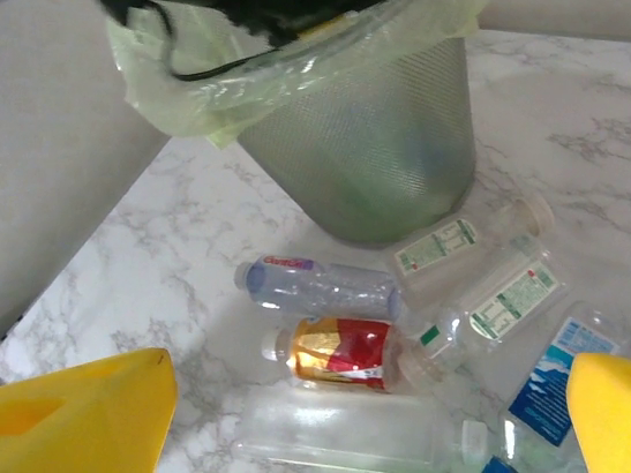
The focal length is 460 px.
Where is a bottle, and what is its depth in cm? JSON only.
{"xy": [365, 432], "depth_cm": 39.6}
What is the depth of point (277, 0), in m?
0.269
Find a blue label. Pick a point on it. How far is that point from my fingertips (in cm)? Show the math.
Where the fingertips would meet: at (371, 375), depth ≈ 9.3 cm
Blue label: at (539, 406), depth ≈ 32.9 cm
Ahead = object depth - fingertip depth = 32.9 - 9.3 = 23.6 cm
Right of the fingertips ≈ 12.4 cm
Down from the fingertips ≈ 11.5 cm
Straight-line distance = √(ahead² + right² + down²) = √(23.6² + 12.4² + 11.5²) = 29.0 cm
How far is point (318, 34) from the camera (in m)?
0.261
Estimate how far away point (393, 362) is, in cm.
39.5
